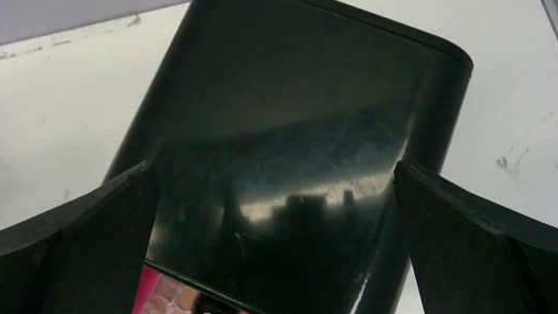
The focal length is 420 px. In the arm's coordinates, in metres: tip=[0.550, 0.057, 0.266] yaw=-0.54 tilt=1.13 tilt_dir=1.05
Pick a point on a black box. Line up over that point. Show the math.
Black box: pixel (295, 157)
Where the gripper would land: (283, 194)
Error right in the image ~ 0.008 m
Error up in the image ~ 0.021 m
Image right, in the arm's axes = (cos(yaw), sin(yaw)) = (cos(-0.54), sin(-0.54)) = (0.858, -0.514)
Image up, in the arm's axes = (-sin(yaw), cos(yaw)) = (0.514, 0.858)
Move = error right * image right + error up * image up = 0.008 * (0.858, -0.514) + 0.021 * (0.514, 0.858) = (0.018, 0.014) m
Goal = tip + move = (0.550, 0.057) + (0.018, 0.014) = (0.568, 0.071) m
Distance to move = sqrt(0.018**2 + 0.014**2) = 0.023 m
Lined up before moving (within 0.02 m)? 0.023 >= 0.02, so no
